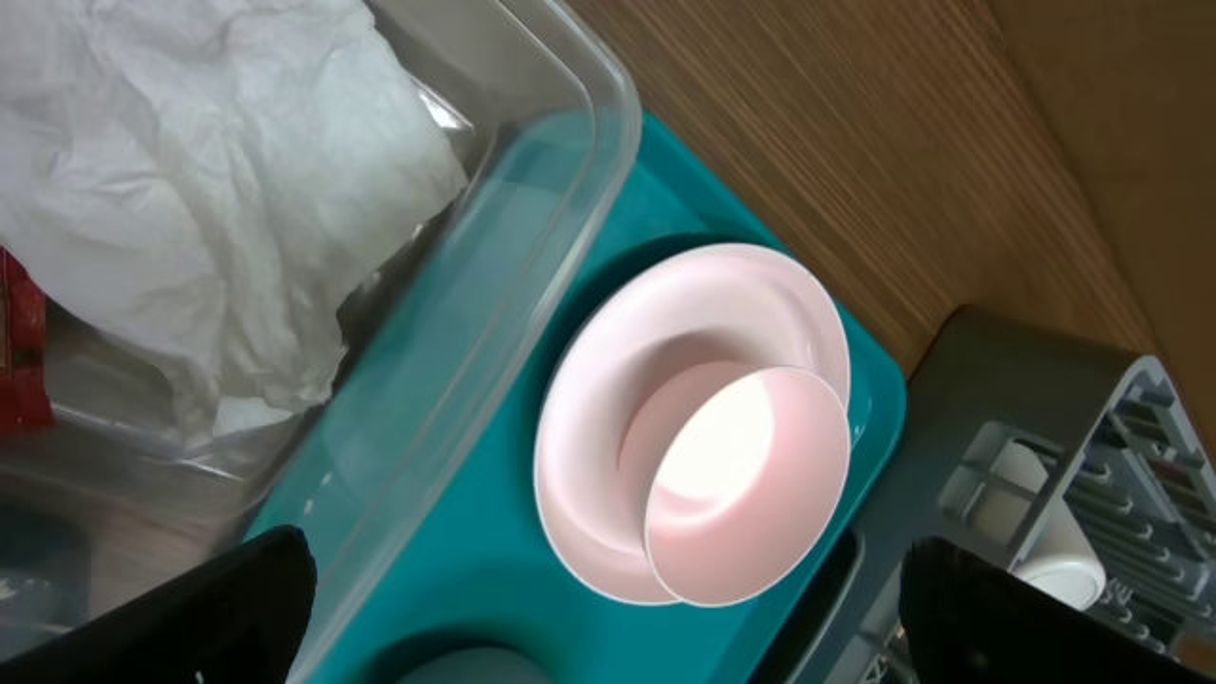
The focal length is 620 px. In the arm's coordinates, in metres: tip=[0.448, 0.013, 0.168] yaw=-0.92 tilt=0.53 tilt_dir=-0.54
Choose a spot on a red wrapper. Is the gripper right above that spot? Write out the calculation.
Red wrapper: at (35, 415)
Spot straight below the gripper: (476, 416)
Gap right in the picture: about -0.099 m
Gap up in the picture: about -0.003 m
Picture right, in the arm's axes = (cos(yaw), sin(yaw)) = (cos(-0.92), sin(-0.92)) = (0.606, -0.796)
Picture up, in the arm's axes = (-sin(yaw), cos(yaw)) = (0.796, 0.606)
Move = gap right * picture right + gap up * picture up = -0.099 * (0.606, -0.796) + (-0.003) * (0.796, 0.606) = (-0.062, 0.077) m
New position = tip + move = (0.448, 0.013) + (-0.062, 0.077) = (0.386, 0.090) m
Distance to move = sqrt((-0.062)^2 + 0.077^2) = 0.099 m
Lined up (within 0.02 m)? 0.099 >= 0.02, so no
